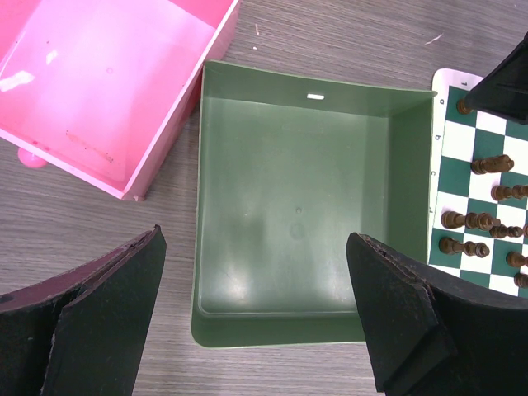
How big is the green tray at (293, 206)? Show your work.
Actual span ~ 19.9 cm
Opposite edges: (306, 343), (317, 80)
Apparent span = sqrt((317 - 306)**2 + (343 - 80)**2) = 263 px
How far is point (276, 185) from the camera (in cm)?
29.0
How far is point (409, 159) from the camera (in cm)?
28.3
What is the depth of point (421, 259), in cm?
26.1
